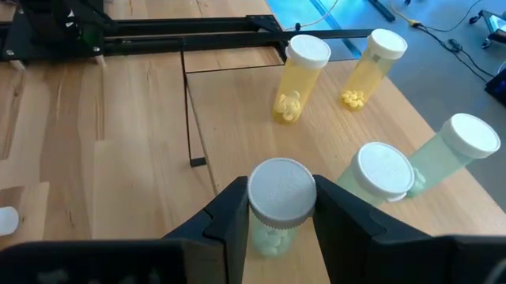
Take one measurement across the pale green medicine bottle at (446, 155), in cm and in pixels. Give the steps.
Real size ~ 2.5 cm
Edge pixels: (435, 133), (455, 170)
Apparent size = sqrt((455 - 435)**2 + (170 - 133)**2) = 42 px
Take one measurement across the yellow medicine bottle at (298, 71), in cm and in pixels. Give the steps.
Real size ~ 6.5 cm
Edge pixels: (275, 119), (316, 37)
Apparent size = sqrt((316 - 275)**2 + (119 - 37)**2) = 92 px
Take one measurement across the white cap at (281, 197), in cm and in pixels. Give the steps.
Real size ~ 2.7 cm
Edge pixels: (281, 158), (281, 228)
Apparent size = 228 - 158 = 70 px
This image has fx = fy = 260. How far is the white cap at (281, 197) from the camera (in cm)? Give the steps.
Depth = focal length * real size / apparent size = 260 * 2.7 / 70 = 10.0 cm
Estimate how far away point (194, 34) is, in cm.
48.5
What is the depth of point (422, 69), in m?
2.123
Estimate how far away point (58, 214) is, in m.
0.267
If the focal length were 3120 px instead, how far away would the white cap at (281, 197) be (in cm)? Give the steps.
Depth = focal length * real size / apparent size = 3120 * 2.7 / 70 = 120.3 cm
